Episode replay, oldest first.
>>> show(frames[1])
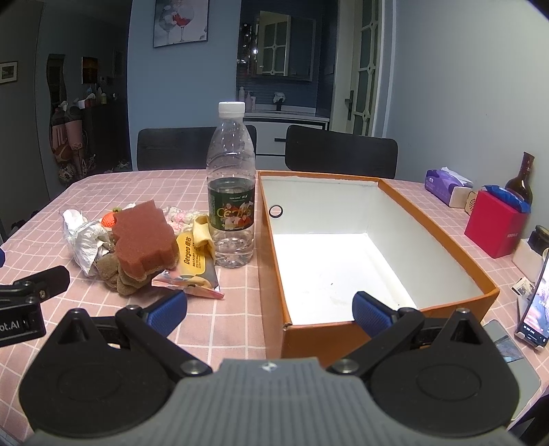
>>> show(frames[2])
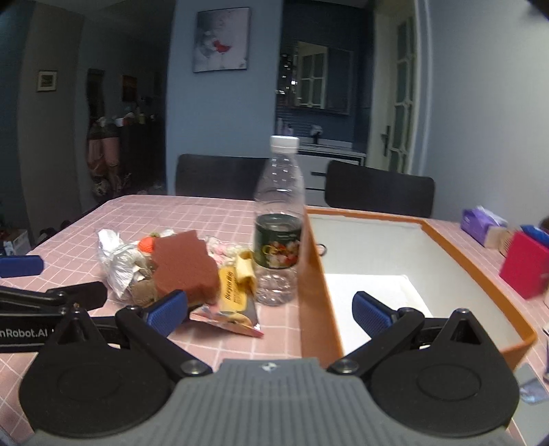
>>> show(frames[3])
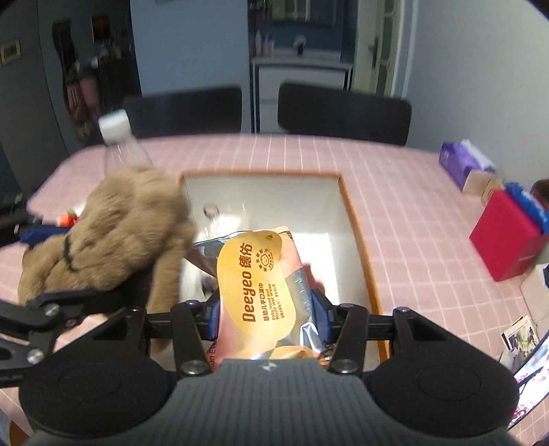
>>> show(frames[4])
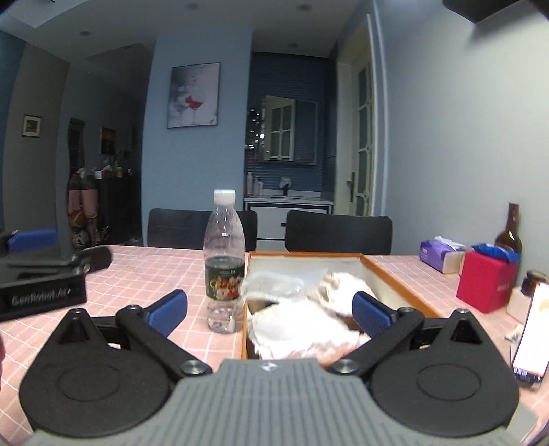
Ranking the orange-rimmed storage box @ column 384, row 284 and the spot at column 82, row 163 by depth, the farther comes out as the spot at column 82, row 163.
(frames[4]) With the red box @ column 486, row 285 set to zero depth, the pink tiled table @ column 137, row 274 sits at 7 inches.
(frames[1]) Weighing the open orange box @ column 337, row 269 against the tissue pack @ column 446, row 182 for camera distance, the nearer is the open orange box.
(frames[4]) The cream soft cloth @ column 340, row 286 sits 14 inches from the camera.
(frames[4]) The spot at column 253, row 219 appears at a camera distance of 36 inches.
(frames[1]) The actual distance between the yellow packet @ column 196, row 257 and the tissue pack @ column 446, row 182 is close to 29 inches.
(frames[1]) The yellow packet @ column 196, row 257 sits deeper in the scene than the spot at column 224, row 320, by 2 inches.
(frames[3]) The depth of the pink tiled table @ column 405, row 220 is 17 inches.
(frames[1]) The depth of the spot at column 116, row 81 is 118 inches.
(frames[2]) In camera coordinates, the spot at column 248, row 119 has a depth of 75 inches.
